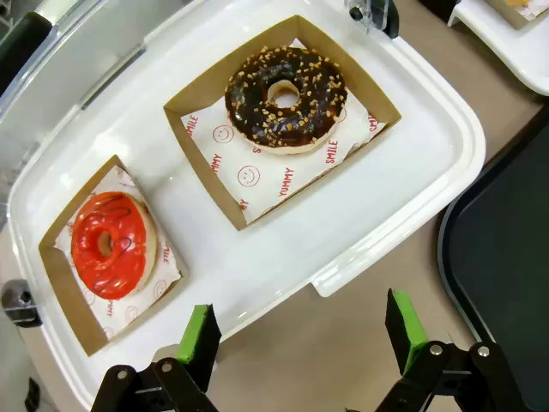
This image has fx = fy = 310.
> camera to the red donut at [110, 245] distance pls
Its depth is about 25 cm.
> The white display tray at [412, 172] is less than 10 cm from camera, true?
No
> Is pixel [491, 318] in front of pixel [183, 354], as seen from the camera?
No
